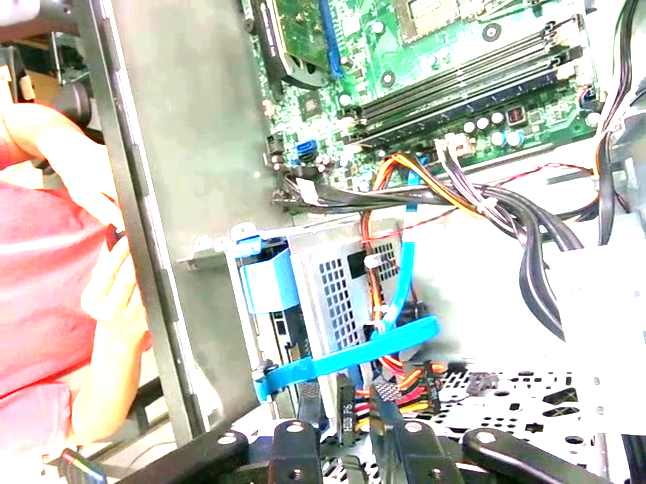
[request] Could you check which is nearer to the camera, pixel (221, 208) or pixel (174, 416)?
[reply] pixel (174, 416)
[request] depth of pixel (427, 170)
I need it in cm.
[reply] 27cm
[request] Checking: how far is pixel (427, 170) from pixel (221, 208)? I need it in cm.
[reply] 15cm
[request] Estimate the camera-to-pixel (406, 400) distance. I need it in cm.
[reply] 18cm
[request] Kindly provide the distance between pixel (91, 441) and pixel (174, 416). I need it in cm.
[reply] 55cm
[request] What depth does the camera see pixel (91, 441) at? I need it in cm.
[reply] 65cm
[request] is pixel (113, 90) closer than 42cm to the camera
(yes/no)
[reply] yes
